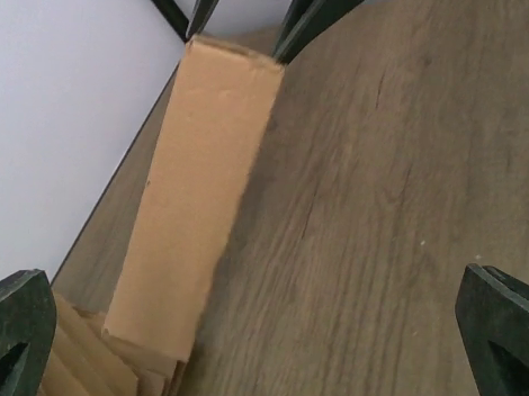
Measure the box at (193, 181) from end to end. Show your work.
Physical size ≈ 17.6 cm
Opposite edges: (139, 345), (238, 47)
Size in pixels = √((238 - 139)² + (345 - 47)²) = 314 px
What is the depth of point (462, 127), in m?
0.476
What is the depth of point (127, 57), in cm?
85.3
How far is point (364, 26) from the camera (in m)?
0.682
